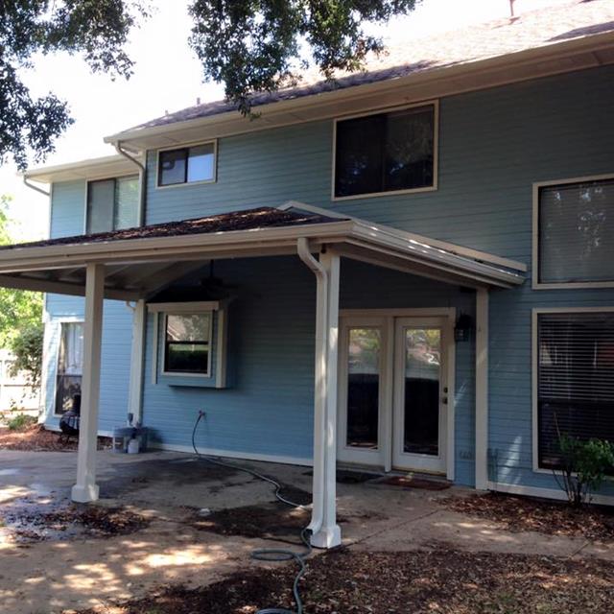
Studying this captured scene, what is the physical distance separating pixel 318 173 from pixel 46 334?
21.3 ft

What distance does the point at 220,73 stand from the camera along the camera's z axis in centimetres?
832

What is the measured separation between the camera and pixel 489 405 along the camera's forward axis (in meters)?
7.67

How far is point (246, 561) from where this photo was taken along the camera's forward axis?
4.90m

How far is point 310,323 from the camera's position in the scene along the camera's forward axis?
9148 mm

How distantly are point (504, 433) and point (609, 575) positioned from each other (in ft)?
9.27

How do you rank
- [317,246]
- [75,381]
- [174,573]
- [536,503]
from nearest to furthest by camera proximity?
1. [174,573]
2. [317,246]
3. [536,503]
4. [75,381]

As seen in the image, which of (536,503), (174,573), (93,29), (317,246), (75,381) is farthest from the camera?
(75,381)

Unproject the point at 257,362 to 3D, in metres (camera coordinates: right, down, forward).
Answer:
(-0.71, 0.80, 9.58)

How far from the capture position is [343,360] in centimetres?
898

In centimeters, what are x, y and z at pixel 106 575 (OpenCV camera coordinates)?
(-138, 184, 456)

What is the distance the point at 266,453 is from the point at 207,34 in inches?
223

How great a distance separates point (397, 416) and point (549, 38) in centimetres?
484

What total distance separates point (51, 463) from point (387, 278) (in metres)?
5.28

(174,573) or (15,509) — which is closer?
(174,573)

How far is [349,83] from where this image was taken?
8914 millimetres

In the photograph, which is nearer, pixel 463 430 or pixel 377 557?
pixel 377 557

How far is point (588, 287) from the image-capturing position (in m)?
7.16

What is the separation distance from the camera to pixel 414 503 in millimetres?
6977

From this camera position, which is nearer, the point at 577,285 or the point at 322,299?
the point at 322,299

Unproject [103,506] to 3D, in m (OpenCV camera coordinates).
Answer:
(-2.04, 1.99, 6.64)

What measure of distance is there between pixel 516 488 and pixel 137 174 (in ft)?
26.3

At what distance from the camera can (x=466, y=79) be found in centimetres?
789
